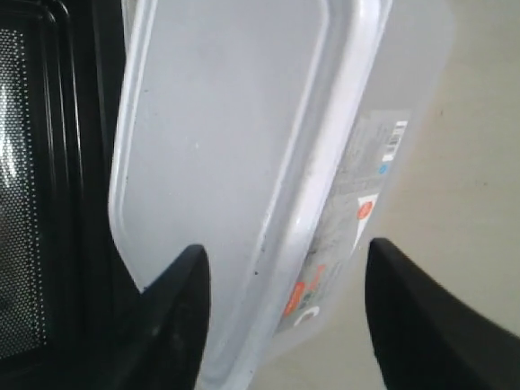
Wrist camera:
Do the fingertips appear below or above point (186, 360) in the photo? above
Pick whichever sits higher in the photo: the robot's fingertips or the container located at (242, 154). the container located at (242, 154)
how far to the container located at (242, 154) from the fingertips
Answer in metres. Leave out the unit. 0.059
